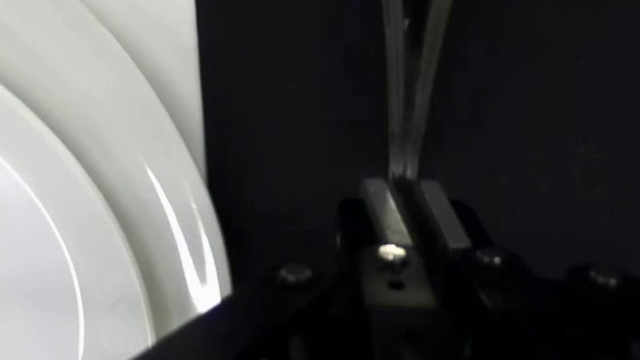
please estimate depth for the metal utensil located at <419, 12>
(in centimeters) 17.6 centimeters
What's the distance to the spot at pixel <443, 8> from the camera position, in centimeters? 17.5 centimeters
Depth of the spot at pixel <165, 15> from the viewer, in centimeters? 18.9 centimeters
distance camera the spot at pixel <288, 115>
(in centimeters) 19.8 centimeters
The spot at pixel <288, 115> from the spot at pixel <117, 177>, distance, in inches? 1.9 inches
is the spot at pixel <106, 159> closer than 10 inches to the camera yes
